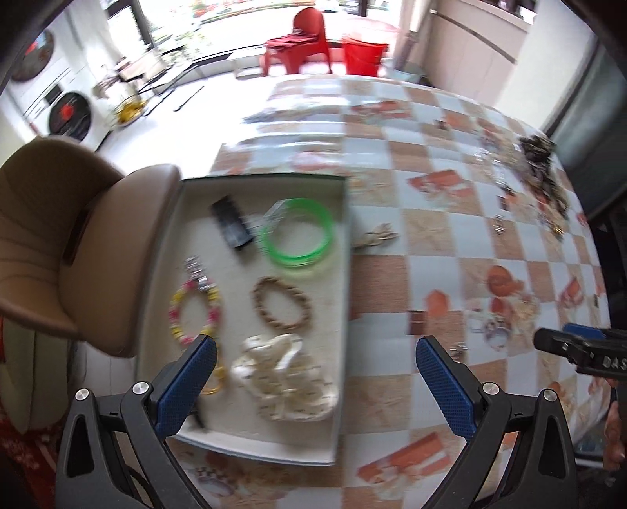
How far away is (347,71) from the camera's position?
1.301 meters

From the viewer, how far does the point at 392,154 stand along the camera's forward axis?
12.21 inches

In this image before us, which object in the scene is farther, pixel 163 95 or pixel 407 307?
pixel 163 95

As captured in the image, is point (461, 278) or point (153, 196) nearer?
point (461, 278)

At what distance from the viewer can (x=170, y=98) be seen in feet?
4.468

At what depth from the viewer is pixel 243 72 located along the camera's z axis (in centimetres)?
138.8

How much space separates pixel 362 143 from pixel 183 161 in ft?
3.832

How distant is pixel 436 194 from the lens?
0.938ft

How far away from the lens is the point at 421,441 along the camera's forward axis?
7.31 inches

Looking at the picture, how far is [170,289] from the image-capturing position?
0.244 meters

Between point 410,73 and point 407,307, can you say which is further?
point 410,73

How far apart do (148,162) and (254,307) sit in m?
1.464

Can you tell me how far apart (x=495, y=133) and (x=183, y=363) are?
583 millimetres

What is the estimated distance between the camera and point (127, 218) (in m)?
0.432

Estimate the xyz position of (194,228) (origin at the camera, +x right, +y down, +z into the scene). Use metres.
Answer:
(-0.151, -0.049, 0.270)

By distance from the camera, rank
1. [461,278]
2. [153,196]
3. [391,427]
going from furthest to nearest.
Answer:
1. [153,196]
2. [461,278]
3. [391,427]

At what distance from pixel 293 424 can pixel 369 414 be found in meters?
0.074

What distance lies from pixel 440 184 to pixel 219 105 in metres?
1.585

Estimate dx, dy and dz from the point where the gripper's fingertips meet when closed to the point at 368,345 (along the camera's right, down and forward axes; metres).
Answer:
(0.051, 0.042, 0.095)

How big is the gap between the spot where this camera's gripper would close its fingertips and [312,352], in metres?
0.103

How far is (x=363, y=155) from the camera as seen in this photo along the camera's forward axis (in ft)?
1.015

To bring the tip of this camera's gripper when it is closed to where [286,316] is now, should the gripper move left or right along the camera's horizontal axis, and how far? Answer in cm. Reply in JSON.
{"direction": "left", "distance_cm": 2.9}

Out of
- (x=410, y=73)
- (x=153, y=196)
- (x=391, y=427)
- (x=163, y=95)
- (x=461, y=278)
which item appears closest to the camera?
(x=391, y=427)

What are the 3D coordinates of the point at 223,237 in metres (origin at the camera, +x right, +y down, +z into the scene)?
(-0.107, -0.035, 0.264)

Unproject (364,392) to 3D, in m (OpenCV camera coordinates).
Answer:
(0.047, 0.121, 0.210)

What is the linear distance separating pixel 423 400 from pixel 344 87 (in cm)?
51.0

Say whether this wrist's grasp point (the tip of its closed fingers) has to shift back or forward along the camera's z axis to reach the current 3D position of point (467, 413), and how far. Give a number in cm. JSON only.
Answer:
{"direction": "back", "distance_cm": 7.3}
